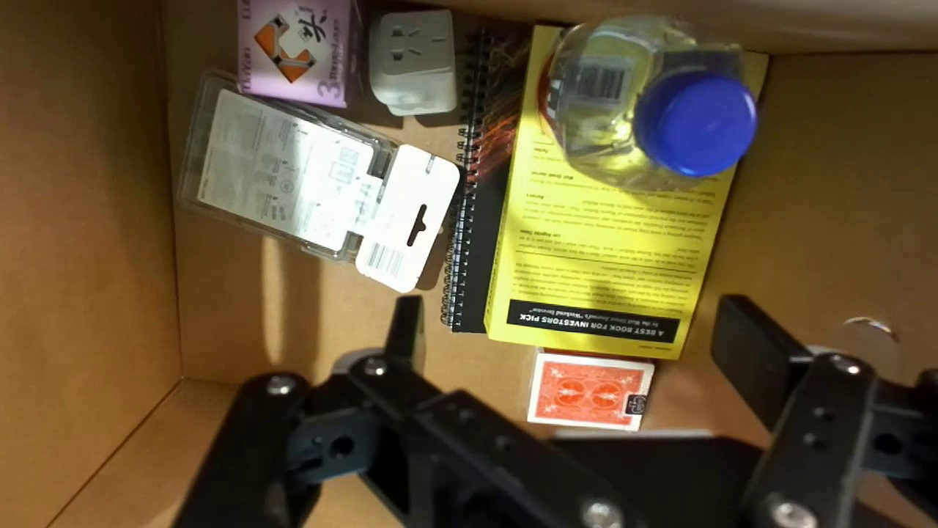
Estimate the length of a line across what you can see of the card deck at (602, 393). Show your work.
True size ≈ 9.4 cm
Opposite edges: (531, 386), (648, 398)
Size in pixels = √((648 - 531)² + (398 - 386)²) = 118 px
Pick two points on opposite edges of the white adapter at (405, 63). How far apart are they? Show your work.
True size ≈ 5.0 cm
Opposite edges: (369, 66), (455, 60)
Size in pixels = √((455 - 369)² + (66 - 60)²) = 86 px
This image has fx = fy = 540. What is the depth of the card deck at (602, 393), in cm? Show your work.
Distance from the camera = focal length · true size / size in pixels = 540 · 9.4 / 118 = 43.0 cm
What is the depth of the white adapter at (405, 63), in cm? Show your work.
Distance from the camera = focal length · true size / size in pixels = 540 · 5.0 / 86 = 31.4 cm
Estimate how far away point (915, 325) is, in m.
0.196
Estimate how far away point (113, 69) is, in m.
0.311
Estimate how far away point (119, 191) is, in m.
0.333
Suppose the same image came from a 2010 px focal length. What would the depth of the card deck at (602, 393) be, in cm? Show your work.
Distance from the camera = focal length · true size / size in pixels = 2010 · 9.4 / 118 = 160.1 cm
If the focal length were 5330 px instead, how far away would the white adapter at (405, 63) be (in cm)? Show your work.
Distance from the camera = focal length · true size / size in pixels = 5330 · 5.0 / 86 = 309.9 cm
